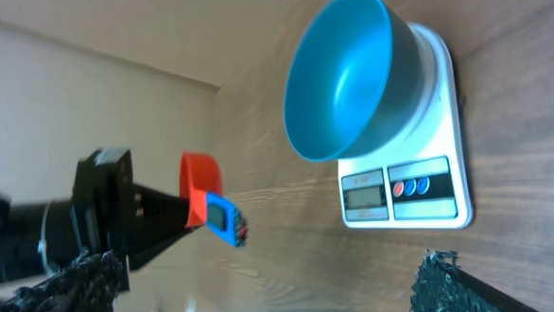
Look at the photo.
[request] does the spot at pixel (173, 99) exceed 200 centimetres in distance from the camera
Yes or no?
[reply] No.
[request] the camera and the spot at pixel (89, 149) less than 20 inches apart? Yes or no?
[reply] No.
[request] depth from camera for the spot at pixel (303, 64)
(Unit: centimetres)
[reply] The camera is 37.0 centimetres from the spot at pixel (303, 64).
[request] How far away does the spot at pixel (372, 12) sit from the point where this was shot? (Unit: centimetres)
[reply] 29.4 centimetres from the camera.
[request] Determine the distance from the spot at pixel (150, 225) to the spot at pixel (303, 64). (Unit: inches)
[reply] My estimate is 9.8 inches.
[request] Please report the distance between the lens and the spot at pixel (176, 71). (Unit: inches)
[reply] The depth is 36.6 inches.
